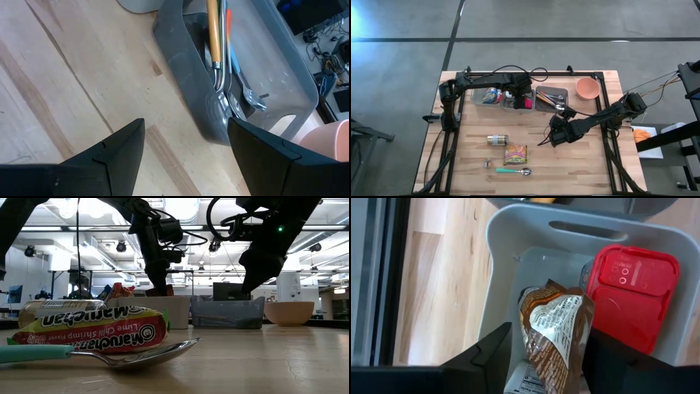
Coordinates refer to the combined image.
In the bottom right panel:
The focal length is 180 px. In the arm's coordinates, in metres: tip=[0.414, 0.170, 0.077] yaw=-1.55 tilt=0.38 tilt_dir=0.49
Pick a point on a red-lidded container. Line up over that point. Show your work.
Red-lidded container: pixel (632, 296)
Spot straight below the gripper: (543, 328)
Error right in the image ~ 0.052 m
Error up in the image ~ 0.019 m
Image right, in the arm's axes = (cos(yaw), sin(yaw)) = (cos(-1.55), sin(-1.55)) = (0.021, -1.000)
Image up, in the arm's axes = (-sin(yaw), cos(yaw)) = (1.000, 0.021)
Move = error right * image right + error up * image up = 0.052 * (0.021, -1.000) + 0.019 * (1.000, 0.021) = (0.020, -0.052) m
New position = tip + move = (0.414, 0.170) + (0.020, -0.052) = (0.434, 0.118) m
Distance to move = sqrt(0.020**2 + (-0.052)**2) = 0.056 m
Lined up to begin with (within 0.02 m)? 0.056 >= 0.02, so no
